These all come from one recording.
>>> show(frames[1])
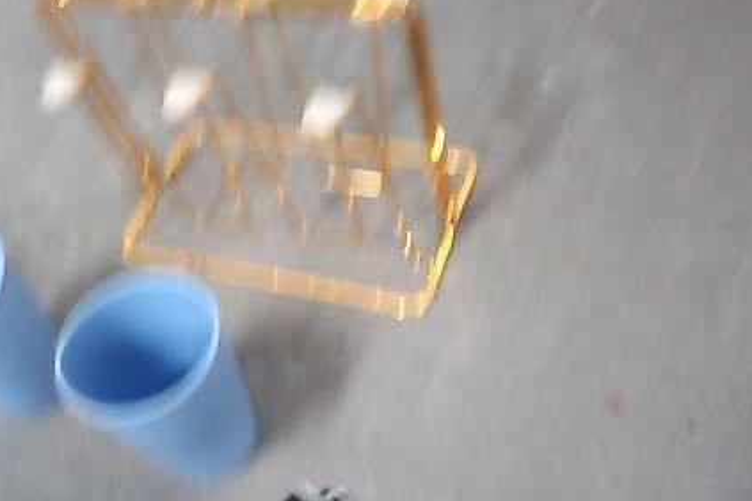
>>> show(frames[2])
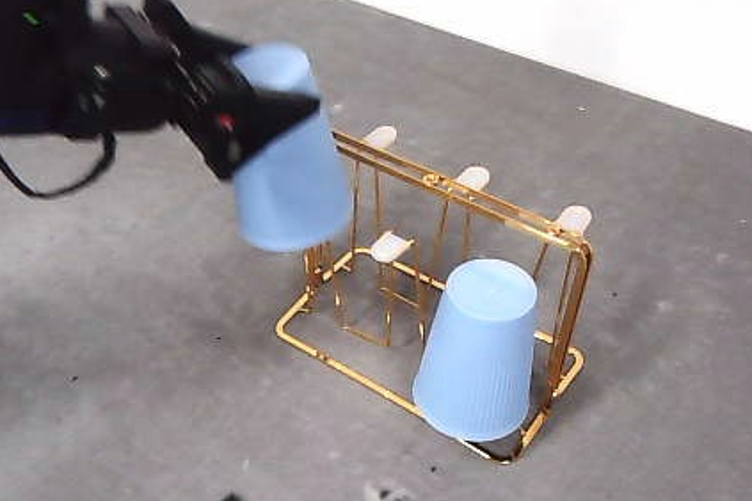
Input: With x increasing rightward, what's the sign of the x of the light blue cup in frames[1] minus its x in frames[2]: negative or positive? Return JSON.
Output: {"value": "negative"}
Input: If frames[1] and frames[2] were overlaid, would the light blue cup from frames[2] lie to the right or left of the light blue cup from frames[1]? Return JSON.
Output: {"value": "right"}
